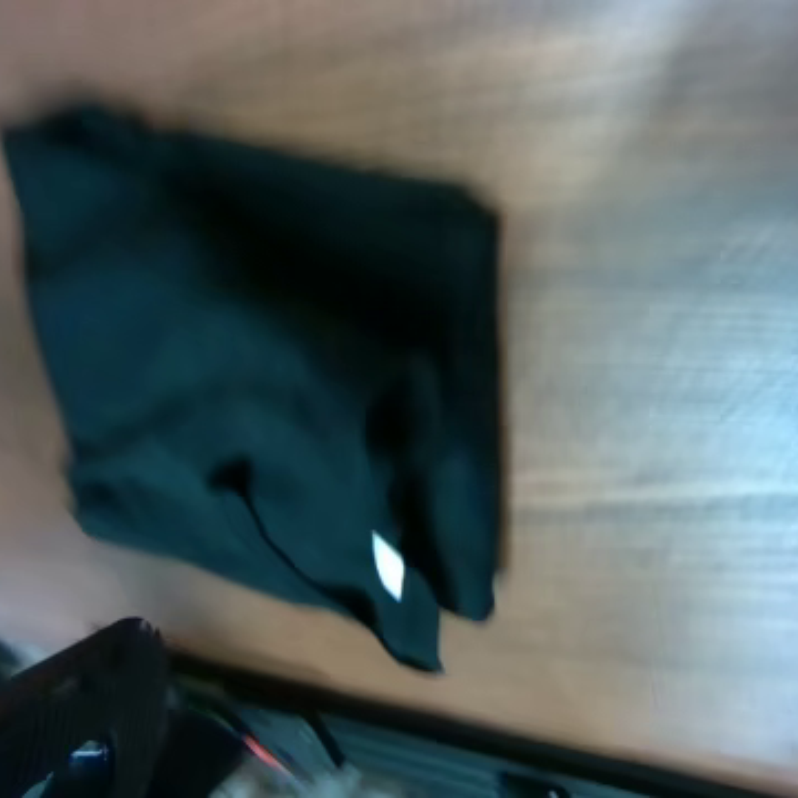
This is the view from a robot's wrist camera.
Operator: distance from fingertips to the black cloth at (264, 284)? (in inches)
Robot: 7.6 inches.
Operator: How far forward, along the gripper's axis, is the small white label from the tips of the jaws? (in inches)
Robot: 6.6 inches.
Operator: Relative to my fingertips, how far to the side is the small white label? (in inches)
Robot: 1.9 inches left.
